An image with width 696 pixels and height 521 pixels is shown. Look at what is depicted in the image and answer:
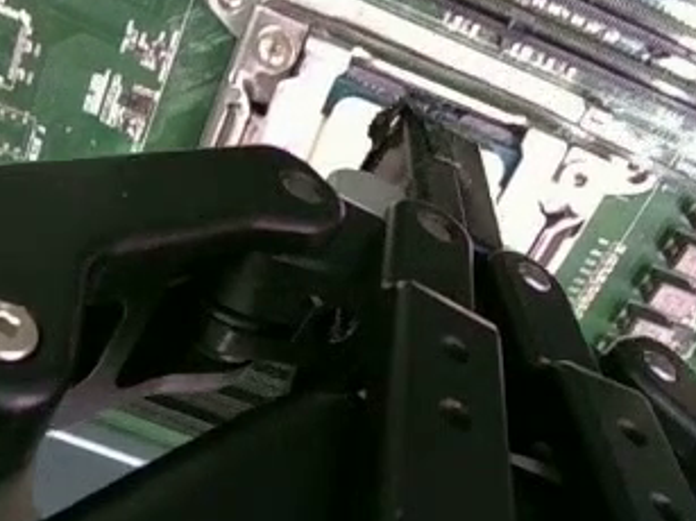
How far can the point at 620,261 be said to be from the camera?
0.207 metres

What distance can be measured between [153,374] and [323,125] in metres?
0.093

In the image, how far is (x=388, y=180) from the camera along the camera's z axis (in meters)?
0.156

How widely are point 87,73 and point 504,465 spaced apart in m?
0.144

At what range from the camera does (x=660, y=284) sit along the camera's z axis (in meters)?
0.202

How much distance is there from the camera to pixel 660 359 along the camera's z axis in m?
0.126

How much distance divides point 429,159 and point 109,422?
0.429ft

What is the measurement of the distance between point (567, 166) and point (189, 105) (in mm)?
83

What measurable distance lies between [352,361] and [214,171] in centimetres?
2.9

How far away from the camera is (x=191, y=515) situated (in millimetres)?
72

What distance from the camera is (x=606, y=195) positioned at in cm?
19.8

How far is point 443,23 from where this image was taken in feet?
0.591

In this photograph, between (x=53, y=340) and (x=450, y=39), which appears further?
(x=450, y=39)

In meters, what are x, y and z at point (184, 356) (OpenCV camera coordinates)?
(-0.020, 0.012, 0.111)

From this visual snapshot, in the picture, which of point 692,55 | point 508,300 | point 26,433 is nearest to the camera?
point 26,433

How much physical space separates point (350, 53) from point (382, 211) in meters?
0.061

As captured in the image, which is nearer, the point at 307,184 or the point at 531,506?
the point at 531,506

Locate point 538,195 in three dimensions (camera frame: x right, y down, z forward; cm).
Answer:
(4.1, -1.4, 19.5)

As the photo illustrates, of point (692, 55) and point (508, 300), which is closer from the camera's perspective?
point (508, 300)

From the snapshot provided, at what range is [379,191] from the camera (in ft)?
0.454

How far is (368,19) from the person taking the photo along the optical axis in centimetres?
18.1

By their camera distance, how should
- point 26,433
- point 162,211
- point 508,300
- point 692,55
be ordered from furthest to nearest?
1. point 692,55
2. point 508,300
3. point 162,211
4. point 26,433

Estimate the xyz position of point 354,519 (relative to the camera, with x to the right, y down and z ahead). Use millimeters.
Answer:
(1, 21, 74)
